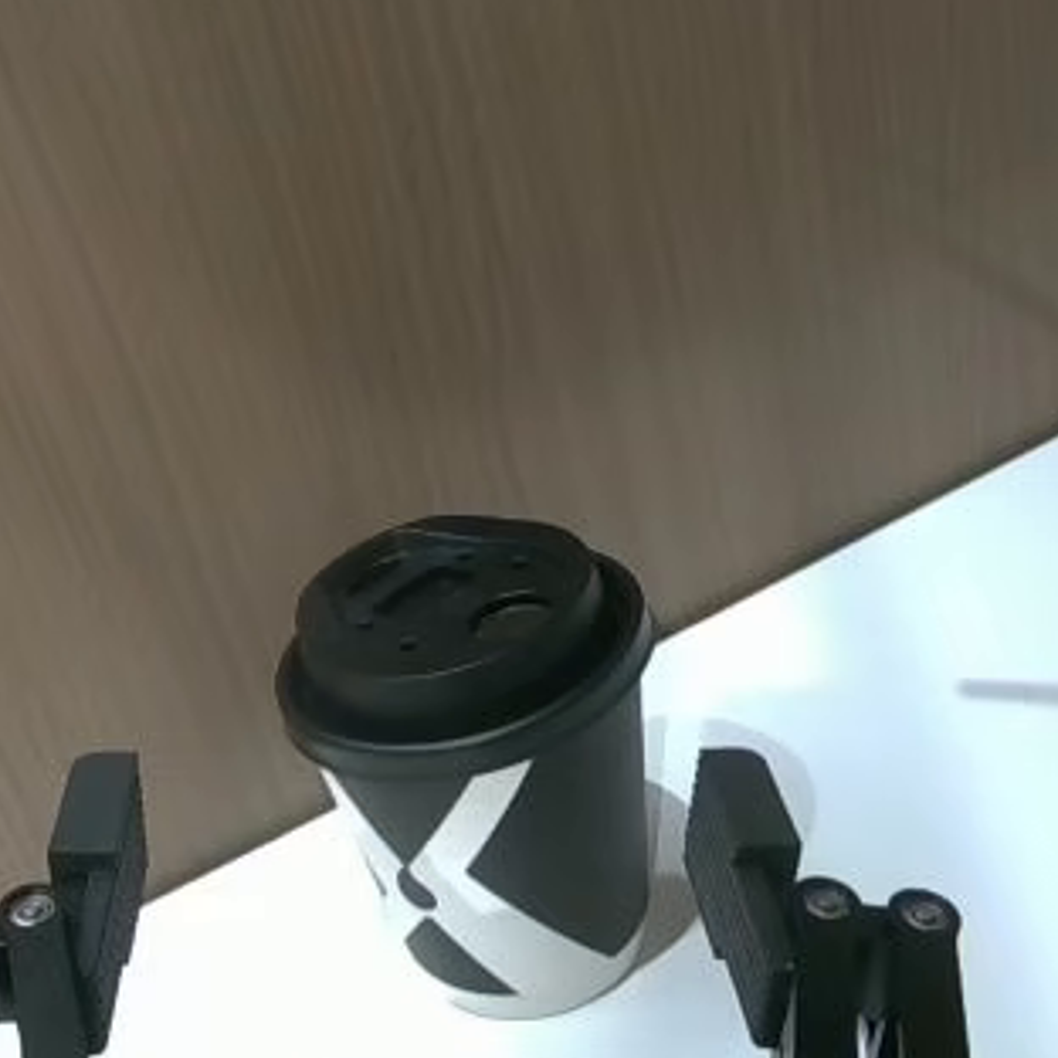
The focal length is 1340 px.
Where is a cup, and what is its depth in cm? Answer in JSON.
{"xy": [466, 659], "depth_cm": 28.7}
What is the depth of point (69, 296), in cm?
35.3
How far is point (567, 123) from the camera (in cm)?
39.9
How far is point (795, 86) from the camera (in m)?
0.43
